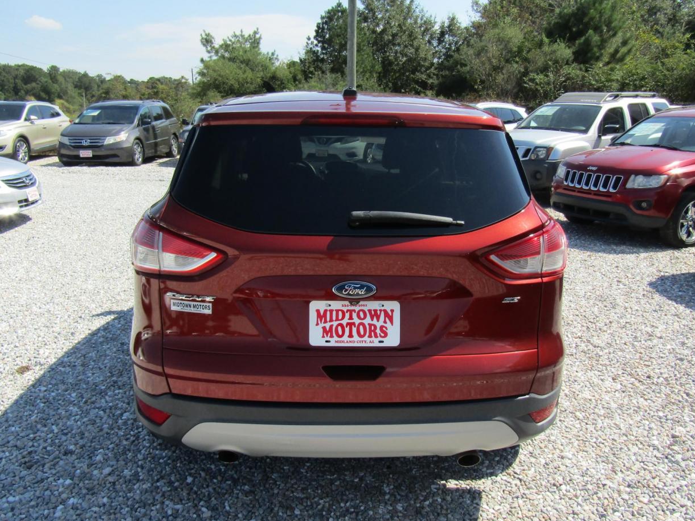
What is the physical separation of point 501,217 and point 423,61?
39727 mm

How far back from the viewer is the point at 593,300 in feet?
18.3

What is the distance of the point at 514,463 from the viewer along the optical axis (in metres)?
3.02

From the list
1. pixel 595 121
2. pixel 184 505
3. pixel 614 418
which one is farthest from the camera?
pixel 595 121

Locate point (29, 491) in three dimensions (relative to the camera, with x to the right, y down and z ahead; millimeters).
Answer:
(-1484, 1076, 2702)

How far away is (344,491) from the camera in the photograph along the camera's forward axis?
2766 mm

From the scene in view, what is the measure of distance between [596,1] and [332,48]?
21699mm

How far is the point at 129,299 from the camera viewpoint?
5304 millimetres

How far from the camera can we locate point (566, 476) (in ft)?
9.52

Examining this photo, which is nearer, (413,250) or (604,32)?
(413,250)

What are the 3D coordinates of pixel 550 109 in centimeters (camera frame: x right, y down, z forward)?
(421, -314, 1205)

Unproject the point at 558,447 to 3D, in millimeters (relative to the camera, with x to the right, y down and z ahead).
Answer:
(1146, 1018, 3155)

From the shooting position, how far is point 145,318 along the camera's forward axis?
2.35 meters

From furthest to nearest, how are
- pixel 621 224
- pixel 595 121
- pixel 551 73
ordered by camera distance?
pixel 551 73, pixel 595 121, pixel 621 224

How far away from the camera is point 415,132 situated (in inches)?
93.5

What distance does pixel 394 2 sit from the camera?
40.3m

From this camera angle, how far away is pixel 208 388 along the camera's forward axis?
2233 mm

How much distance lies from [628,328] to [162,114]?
638 inches

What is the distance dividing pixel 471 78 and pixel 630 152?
28.1 meters

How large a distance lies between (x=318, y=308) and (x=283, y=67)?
46715 mm

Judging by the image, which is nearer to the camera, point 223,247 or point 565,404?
point 223,247

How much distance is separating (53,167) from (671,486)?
53.5 ft

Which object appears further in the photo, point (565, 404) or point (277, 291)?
point (565, 404)
